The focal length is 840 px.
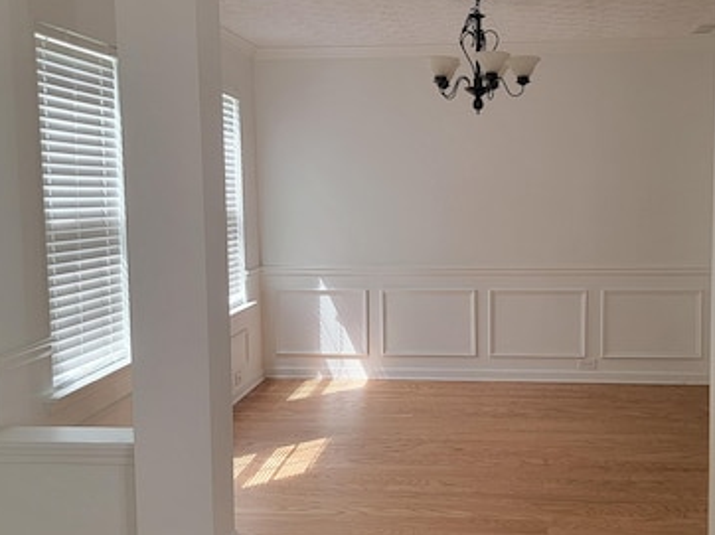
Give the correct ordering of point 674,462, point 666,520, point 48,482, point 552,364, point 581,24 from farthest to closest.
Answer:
point 552,364, point 581,24, point 674,462, point 666,520, point 48,482

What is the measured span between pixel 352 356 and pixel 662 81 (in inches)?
124

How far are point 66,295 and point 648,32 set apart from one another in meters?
4.29

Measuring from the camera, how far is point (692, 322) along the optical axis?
6.30 m

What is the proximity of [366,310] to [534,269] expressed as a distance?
135cm

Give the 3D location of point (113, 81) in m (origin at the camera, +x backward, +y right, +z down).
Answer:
(-4.30, -1.22, -0.93)

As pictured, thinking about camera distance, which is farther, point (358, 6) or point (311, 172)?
point (311, 172)

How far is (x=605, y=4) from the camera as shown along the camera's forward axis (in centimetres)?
488

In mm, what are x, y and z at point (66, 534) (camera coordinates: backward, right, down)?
(-3151, -1060, 973)

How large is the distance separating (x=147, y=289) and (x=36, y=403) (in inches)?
38.3

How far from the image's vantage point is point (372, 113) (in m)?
6.47

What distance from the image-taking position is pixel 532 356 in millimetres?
6491

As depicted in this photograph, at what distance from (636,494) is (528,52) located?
3.47 meters

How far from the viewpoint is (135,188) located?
2894 millimetres

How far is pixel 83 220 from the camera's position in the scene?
3.97 metres

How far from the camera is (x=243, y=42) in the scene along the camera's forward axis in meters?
6.19

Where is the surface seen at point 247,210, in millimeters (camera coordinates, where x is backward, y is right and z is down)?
(-6459, -827, -436)

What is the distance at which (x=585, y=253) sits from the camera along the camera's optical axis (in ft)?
20.9

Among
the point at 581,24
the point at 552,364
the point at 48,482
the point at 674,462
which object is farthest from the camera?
the point at 552,364

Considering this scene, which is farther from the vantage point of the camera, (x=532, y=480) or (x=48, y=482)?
(x=532, y=480)

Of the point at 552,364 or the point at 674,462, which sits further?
the point at 552,364

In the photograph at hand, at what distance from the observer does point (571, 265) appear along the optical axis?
6395 mm

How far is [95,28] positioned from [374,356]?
348cm
